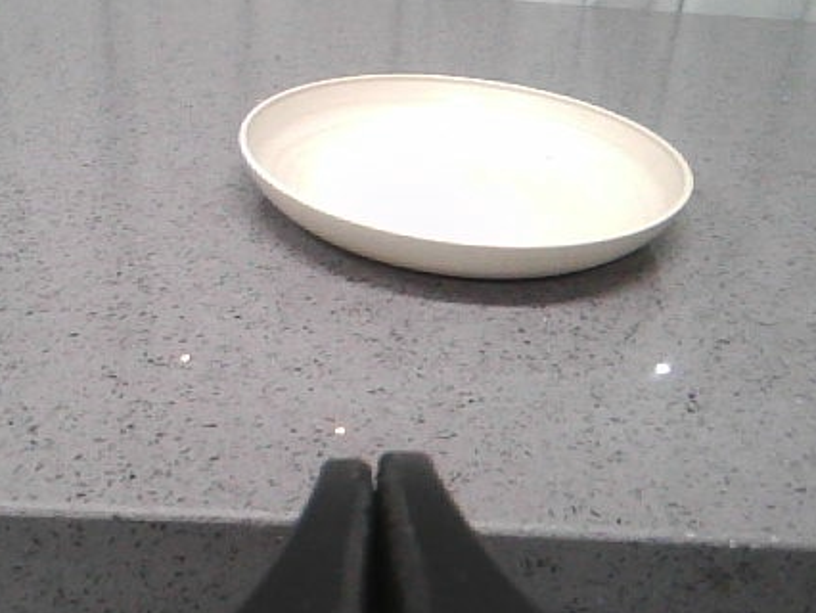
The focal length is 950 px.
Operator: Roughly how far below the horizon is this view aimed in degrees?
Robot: approximately 30 degrees
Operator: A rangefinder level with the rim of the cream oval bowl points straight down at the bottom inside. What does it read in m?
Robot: approximately 0.024 metres
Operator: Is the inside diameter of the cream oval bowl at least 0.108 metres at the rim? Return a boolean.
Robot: true
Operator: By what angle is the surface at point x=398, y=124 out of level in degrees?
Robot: approximately 15 degrees
